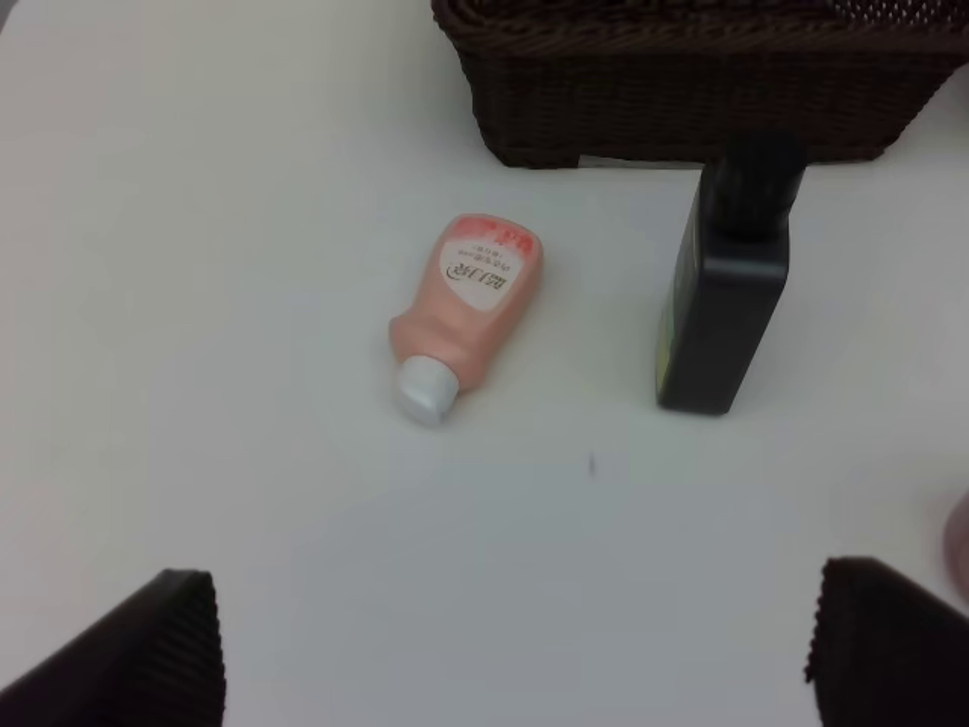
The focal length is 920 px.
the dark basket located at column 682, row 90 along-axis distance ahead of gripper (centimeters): 39.2
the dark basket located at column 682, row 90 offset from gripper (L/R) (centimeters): right by 9.7
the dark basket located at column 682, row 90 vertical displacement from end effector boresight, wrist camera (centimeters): up by 2.2
